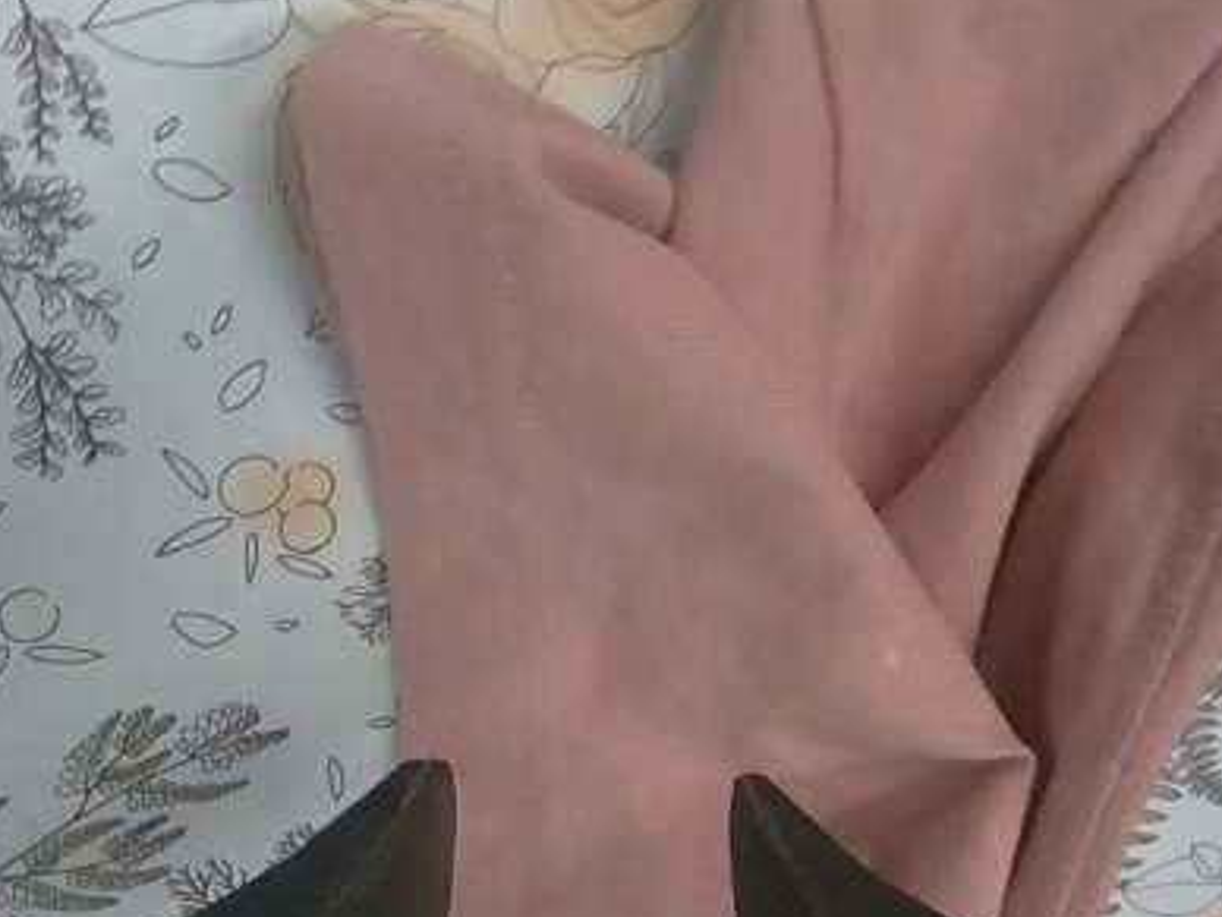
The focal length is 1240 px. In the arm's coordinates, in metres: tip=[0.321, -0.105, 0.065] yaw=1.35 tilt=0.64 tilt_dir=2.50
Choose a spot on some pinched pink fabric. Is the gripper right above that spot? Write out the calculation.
Pinched pink fabric: at (1125, 285)
Spot straight below the gripper: (500, 680)
Gap right in the image ≈ 0.091 m
Gap up in the image ≈ 0.058 m
Image right, in the arm's axes = (cos(yaw), sin(yaw)) = (cos(1.35), sin(1.35)) = (0.219, 0.976)
Image up, in the arm's axes = (-sin(yaw), cos(yaw)) = (-0.976, 0.219)
Move = gap right * image right + gap up * image up = 0.091 * (0.219, 0.976) + 0.058 * (-0.976, 0.219) = (-0.037, 0.102) m
New position = tip + move = (0.321, -0.105) + (-0.037, 0.102) = (0.284, -0.003) m
Length of the move = sqrt((-0.037)^2 + 0.102^2) = 0.109 m
Lined up (within 0.02 m)? 0.109 >= 0.02, so no
